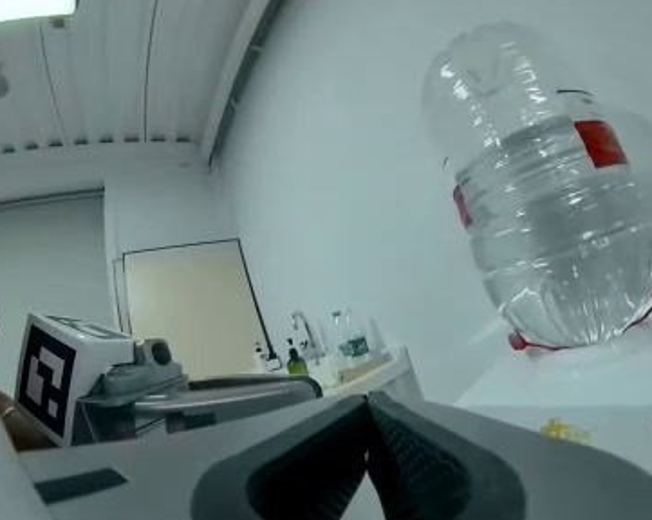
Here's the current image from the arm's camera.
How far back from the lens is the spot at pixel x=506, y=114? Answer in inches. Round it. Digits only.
10
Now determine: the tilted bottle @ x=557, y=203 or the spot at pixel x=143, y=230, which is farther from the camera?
spot at pixel x=143, y=230
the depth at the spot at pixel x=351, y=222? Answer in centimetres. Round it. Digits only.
97
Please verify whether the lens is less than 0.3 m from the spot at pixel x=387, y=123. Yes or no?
No
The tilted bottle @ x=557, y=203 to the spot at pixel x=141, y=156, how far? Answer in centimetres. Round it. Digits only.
261
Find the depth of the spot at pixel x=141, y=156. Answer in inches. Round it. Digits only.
78
